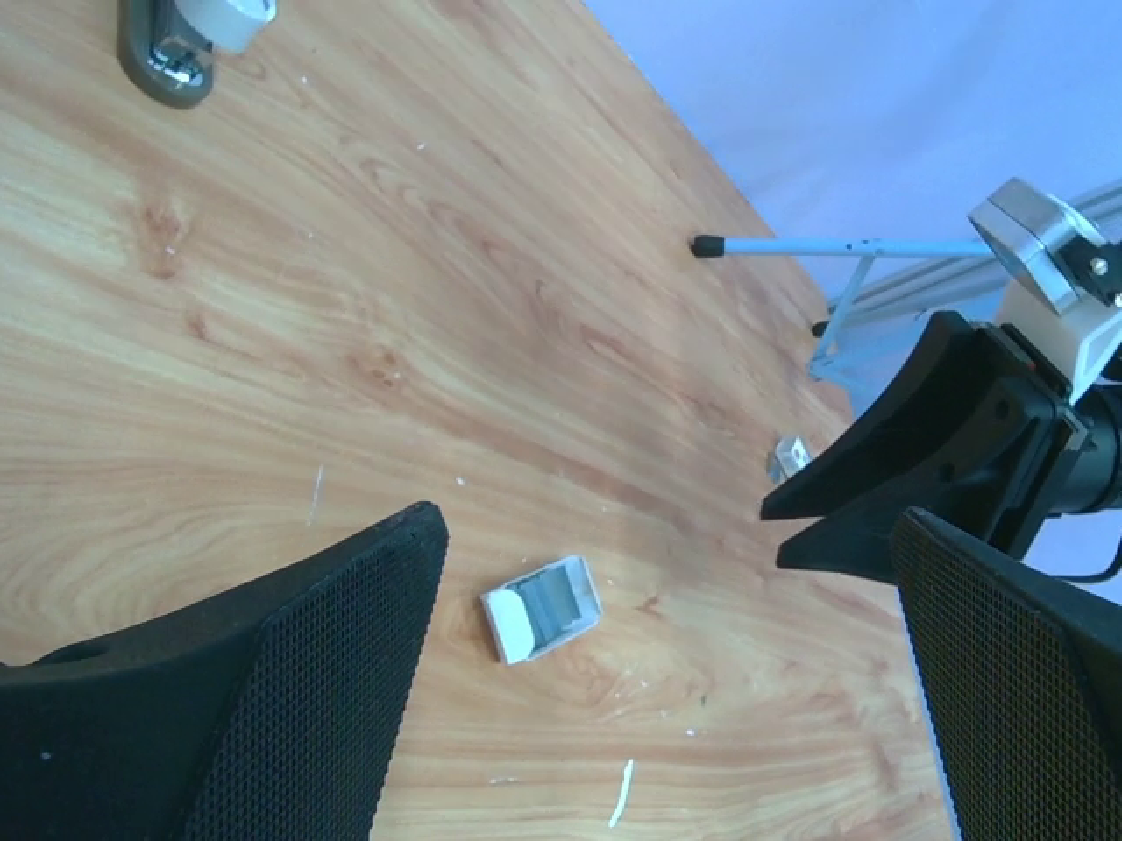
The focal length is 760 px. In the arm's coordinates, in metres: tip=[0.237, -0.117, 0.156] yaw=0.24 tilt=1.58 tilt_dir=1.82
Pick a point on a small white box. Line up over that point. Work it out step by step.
Small white box: at (544, 608)
Where the gripper would land: (222, 679)
Error right in the picture ≈ 0.112 m
Error up in the picture ≈ 0.068 m
Picture right, in the arm's axes = (cos(yaw), sin(yaw)) = (cos(0.24), sin(0.24)) = (0.971, 0.238)
Picture up, in the arm's axes = (-sin(yaw), cos(yaw)) = (-0.238, 0.971)
Move = error right × picture right + error up × picture up = 0.112 × (0.971, 0.238) + 0.068 × (-0.238, 0.971) = (0.093, 0.093) m
New position = tip + move = (0.237, -0.117) + (0.093, 0.093) = (0.330, -0.024) m
Distance to move = √(0.093² + 0.093²) = 0.132 m
Already lined up (within 0.02 m)? 0.132 ≥ 0.02, so no
